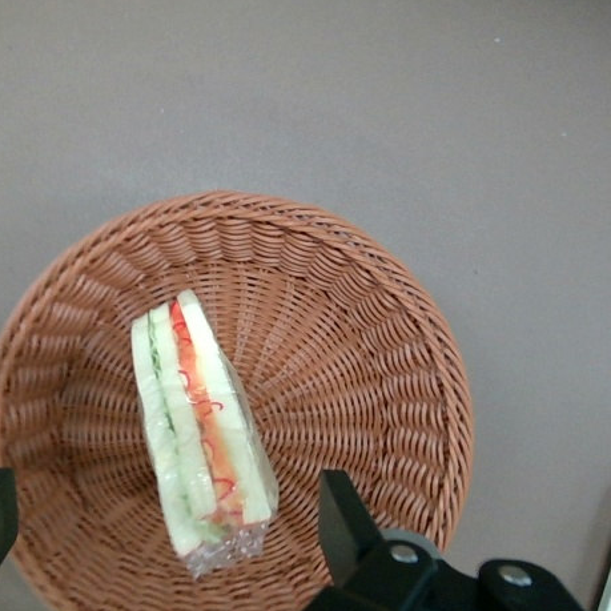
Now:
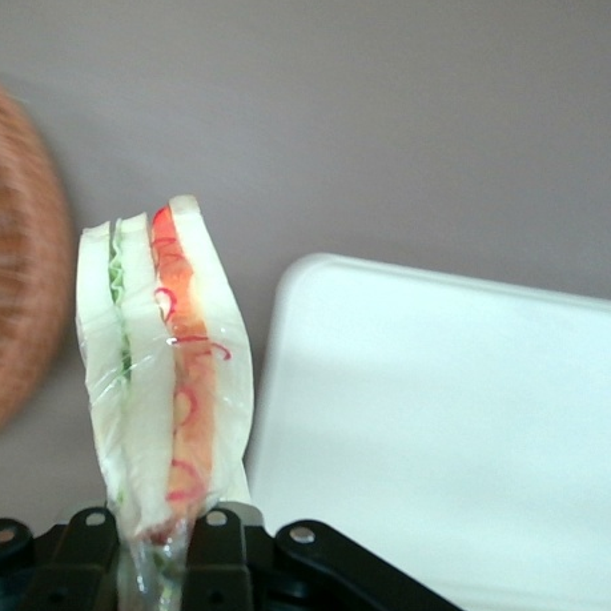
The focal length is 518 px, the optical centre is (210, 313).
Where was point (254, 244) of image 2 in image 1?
[605, 453]
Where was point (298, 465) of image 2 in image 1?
out of view
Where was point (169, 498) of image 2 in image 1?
moved
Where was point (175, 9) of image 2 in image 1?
[557, 214]
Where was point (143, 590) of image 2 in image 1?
moved
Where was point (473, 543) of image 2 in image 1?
out of view
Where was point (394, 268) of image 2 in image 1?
out of view
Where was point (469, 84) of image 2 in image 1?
out of view
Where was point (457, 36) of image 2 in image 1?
out of view
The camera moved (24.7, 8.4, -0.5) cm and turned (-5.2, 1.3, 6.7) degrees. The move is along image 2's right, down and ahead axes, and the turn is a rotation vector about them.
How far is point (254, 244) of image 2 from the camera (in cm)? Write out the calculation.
Same point in image 1: (605, 453)
Lens distortion: small
Corrected for the turn = (605, 453) rotated by (5.2, -1.3, -6.7) degrees = (591, 357)
Parallax in x = 591 - 254 = 337 px
Pixels from centre = 591 - 210 = 381 px
Depth = (focal length · move right - pixels from centre · move ahead) / parallax = (518 · 24.7 - 381 · (-0.5)) / 337 = (12794.6 - (-190.5)) / 337 = 12985.1 / 337 = 38.5 cm
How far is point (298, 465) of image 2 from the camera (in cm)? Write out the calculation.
Same point in image 1: out of view, so can't triangulate
Depth by eye ≈ 40.2 cm
